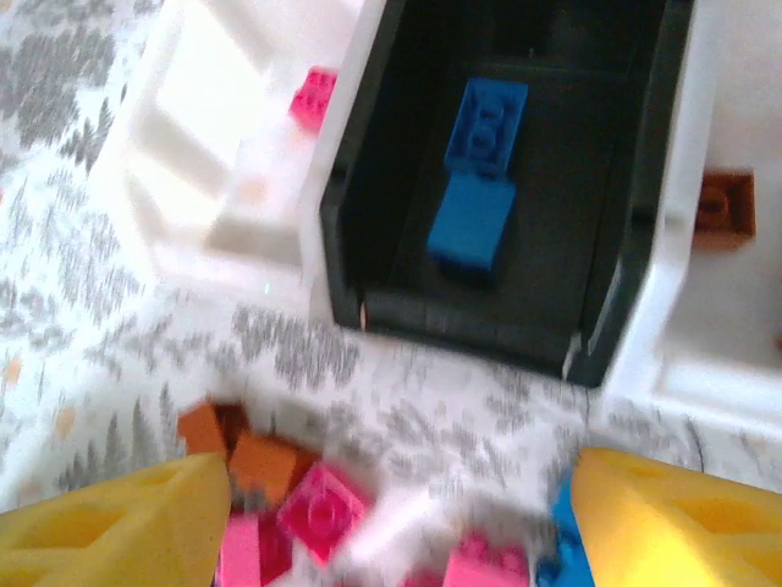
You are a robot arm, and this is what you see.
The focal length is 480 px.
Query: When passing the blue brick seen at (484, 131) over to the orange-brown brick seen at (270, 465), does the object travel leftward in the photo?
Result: Yes.
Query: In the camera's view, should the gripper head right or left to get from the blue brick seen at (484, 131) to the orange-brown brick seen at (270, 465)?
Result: Left.
